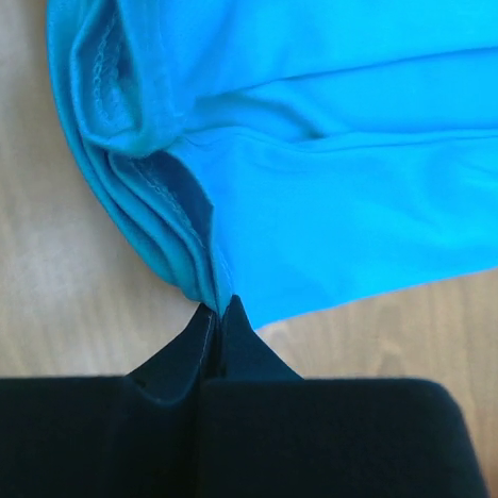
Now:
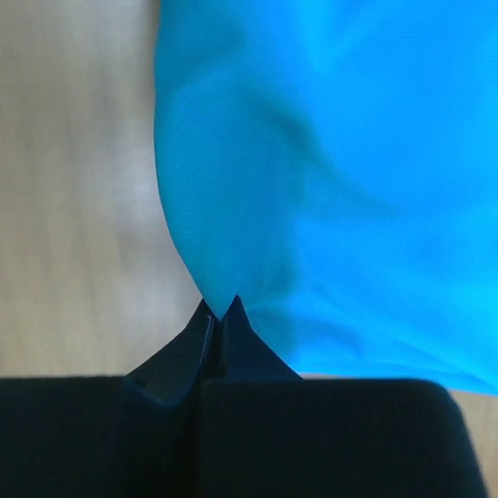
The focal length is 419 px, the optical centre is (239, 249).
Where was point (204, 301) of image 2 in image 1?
on the gripper
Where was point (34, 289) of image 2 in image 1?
[61, 365]
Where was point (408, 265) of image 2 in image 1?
[349, 275]
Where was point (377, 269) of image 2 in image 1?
[329, 283]
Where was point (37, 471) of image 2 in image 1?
on the gripper
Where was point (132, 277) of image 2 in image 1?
[146, 333]
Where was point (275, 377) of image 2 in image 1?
on the gripper
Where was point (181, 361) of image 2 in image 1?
on the gripper
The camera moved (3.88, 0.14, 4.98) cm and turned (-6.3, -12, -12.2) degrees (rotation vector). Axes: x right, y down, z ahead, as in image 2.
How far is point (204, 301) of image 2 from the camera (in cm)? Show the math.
Same point in image 1: it moves with the camera, so can't triangulate
Estimated depth ≈ 13.8 cm
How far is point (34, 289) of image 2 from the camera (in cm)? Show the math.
Same point in image 1: (61, 365)
Lens distortion: small
With the camera's turn undone = (61, 365) rotated by (6.3, 12, 12.2) degrees = (146, 283)
Disparity in x = 146 - 34 = 112 px
Pixels from centre = 146 - 239 = -93 px
Depth = (focal length * move right - pixels from centre * move ahead) / disparity = (419 * 3.88 - (-93) * 4.98) / 112 = (1625.72 - (-463.14)) / 112 = 2088.86 / 112 = 18.7 cm
